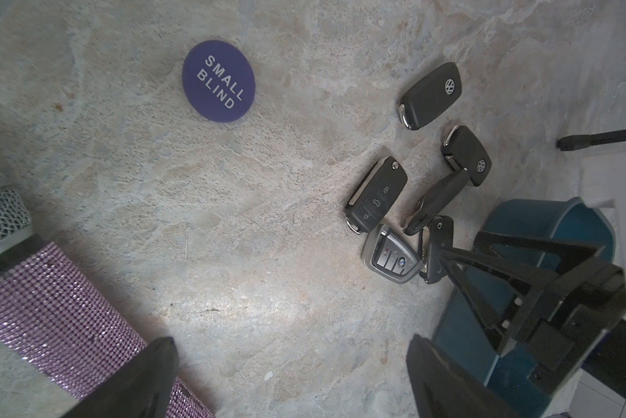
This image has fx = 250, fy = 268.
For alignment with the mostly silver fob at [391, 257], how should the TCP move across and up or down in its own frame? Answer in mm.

91 millimeters right, then 62 millimeters down

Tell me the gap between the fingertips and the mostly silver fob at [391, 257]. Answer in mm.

167 millimeters

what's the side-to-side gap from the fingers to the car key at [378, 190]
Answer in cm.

7.2 centimeters right

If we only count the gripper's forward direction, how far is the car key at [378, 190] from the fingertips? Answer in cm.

13.3 centimeters

